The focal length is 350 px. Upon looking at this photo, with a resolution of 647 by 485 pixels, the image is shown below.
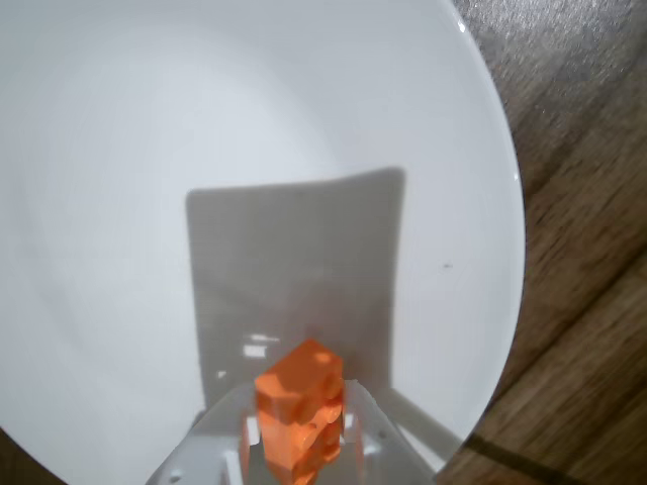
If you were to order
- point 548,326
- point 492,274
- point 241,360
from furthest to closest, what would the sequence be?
point 241,360 → point 548,326 → point 492,274

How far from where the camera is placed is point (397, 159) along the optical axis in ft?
0.28

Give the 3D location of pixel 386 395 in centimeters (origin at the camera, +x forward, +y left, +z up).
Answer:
(9.8, -2.5, -3.7)

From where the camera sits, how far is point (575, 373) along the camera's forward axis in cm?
10.0

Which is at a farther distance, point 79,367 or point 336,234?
point 79,367

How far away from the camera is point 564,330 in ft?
0.32

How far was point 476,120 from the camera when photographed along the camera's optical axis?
0.240 feet

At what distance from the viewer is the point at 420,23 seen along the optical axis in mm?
73

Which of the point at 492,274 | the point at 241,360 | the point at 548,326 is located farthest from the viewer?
the point at 241,360

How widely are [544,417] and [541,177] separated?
72mm

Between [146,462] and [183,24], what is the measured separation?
5.70 inches

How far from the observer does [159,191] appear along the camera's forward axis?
11.5 cm

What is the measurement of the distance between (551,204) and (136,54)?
0.12m

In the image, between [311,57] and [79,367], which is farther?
[79,367]

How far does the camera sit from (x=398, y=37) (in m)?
0.08

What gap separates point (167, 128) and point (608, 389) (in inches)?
5.92

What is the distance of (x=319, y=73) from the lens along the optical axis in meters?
0.09

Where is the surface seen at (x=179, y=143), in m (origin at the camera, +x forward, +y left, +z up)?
(0.109, 0.036, 0.037)

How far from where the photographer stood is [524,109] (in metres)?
0.09

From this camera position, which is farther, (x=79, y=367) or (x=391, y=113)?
(x=79, y=367)

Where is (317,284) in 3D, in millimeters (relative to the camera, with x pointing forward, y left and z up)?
(106, -7, -6)

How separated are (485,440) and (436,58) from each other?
0.368 feet

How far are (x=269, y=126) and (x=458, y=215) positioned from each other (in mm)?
56
